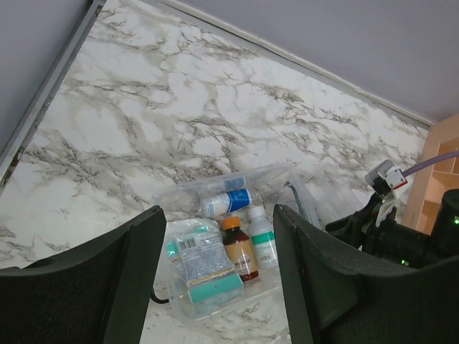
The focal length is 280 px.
Question: Robot, how far forward along the tool axis is the blue label located at x=239, y=200 from your fingertips (mm)? Just the number.
Answer: 185

Question: How far forward is the medicine kit located at x=217, y=266, measured from the fingertips along where the gripper points (mm)? Just the number.
Answer: 82

Question: Does the TCP fall short of the orange cap located at x=230, y=222 after 100 mm along its heading? Write 1 for yes and 0 for no.
Answer: 1

Question: If we only count the gripper's forward direction, how far is the green label located at x=259, y=239 from the fingertips (mm)? Just the number.
Answer: 128

Question: Relative to my gripper, is the green label located at x=259, y=239 on the left or the right?
Answer: right

